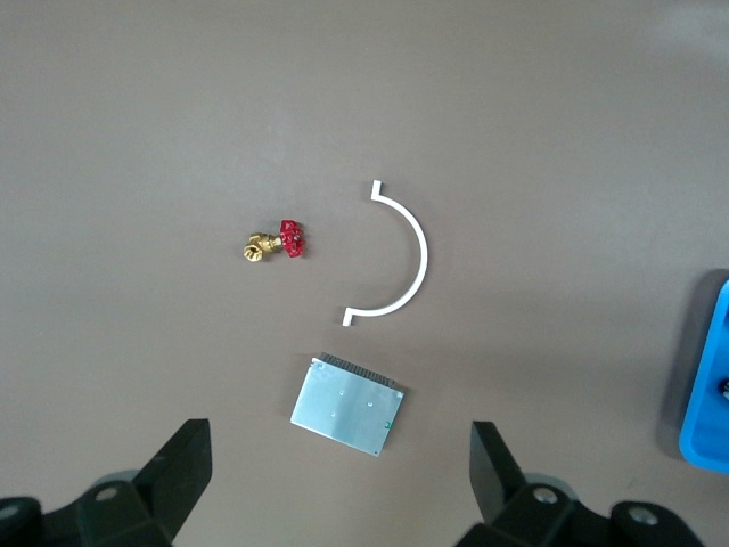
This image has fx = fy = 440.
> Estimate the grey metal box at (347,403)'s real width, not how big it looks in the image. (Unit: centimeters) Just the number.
12.8
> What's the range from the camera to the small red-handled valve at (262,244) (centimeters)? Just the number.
58.4
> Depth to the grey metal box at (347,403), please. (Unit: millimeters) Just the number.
591
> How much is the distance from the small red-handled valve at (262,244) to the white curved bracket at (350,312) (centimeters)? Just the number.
14.7
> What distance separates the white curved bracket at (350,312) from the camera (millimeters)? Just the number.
591
